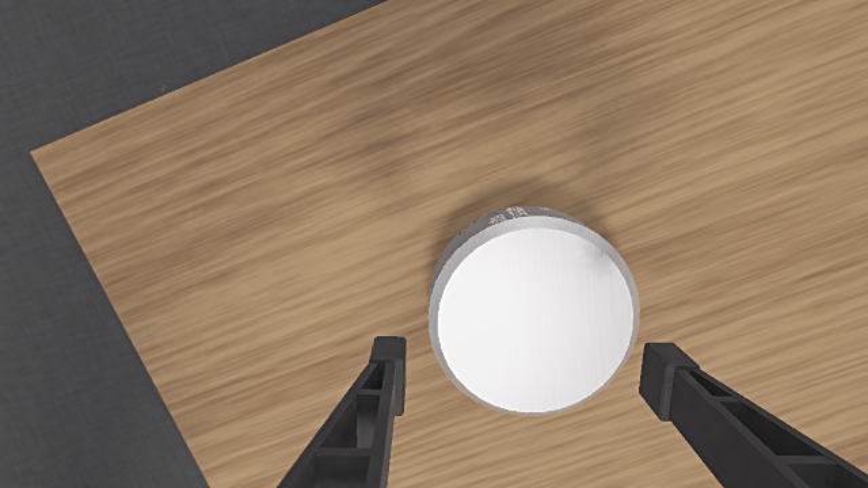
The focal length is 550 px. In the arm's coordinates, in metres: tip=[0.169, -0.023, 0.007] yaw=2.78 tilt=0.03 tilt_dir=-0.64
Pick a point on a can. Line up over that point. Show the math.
Can: pixel (532, 311)
Going straight down, the gripper lands at: (501, 299)
Offset right in the image ≈ 0.013 m
Offset up in the image ≈ -0.005 m
Image right, in the arm's axes = (cos(yaw), sin(yaw)) = (cos(2.78), sin(2.78)) = (-0.935, 0.354)
Image up, in the arm's axes = (-sin(yaw), cos(yaw)) = (-0.354, -0.935)
Move = offset right × image right + offset up × image up = 0.013 × (-0.935, 0.354) + (-0.005) × (-0.354, -0.935) = (-0.010, 0.009) m
New position = tip + move = (0.169, -0.023) + (-0.010, 0.009) = (0.159, -0.014) m
Length of the move = √((-0.010)² + 0.009²) = 0.013 m
Lined up before the move (within 0.02 m)? 0.013 < 0.02, so yes
